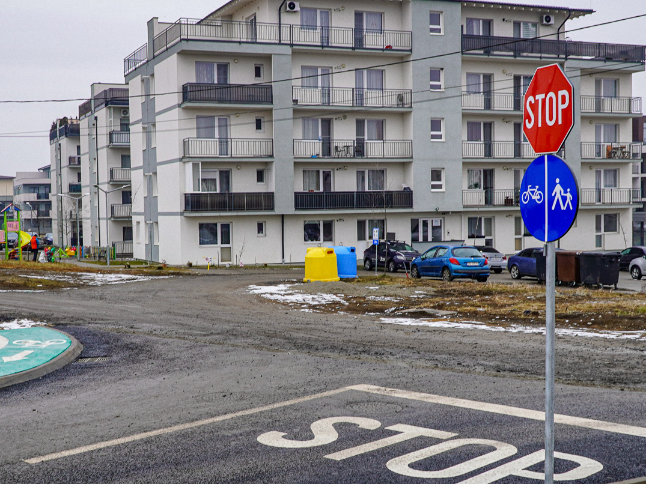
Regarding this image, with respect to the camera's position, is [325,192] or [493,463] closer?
[493,463]

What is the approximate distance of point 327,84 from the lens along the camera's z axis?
4893 cm

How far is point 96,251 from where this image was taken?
62891 mm

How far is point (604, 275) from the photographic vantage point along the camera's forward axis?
29.6m

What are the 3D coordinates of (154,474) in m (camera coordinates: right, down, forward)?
(-1.46, 2.02, 6.74)

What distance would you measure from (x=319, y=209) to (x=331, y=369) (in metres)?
36.2

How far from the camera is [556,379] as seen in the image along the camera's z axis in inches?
443

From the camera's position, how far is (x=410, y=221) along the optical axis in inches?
2032

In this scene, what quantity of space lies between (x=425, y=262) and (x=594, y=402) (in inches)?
1004

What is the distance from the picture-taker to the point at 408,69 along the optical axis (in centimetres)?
5029

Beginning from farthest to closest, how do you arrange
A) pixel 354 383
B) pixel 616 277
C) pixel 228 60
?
pixel 228 60
pixel 616 277
pixel 354 383

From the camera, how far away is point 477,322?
19221 mm

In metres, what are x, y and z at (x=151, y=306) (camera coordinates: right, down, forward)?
(-5.01, 1.89, 22.89)

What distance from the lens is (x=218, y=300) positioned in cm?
2485

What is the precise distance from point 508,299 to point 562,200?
64.5 ft

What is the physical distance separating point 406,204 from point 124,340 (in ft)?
117

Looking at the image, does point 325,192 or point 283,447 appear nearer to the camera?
point 283,447

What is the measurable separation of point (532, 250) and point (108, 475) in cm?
3129

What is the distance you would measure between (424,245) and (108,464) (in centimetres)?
4474

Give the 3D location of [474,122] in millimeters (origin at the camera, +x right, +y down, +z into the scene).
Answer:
(10177, -8050, 53169)

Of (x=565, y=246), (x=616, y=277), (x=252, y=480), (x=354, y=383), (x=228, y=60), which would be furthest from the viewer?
(x=565, y=246)

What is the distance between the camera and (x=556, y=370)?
12.0 meters

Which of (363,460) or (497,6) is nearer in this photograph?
(363,460)
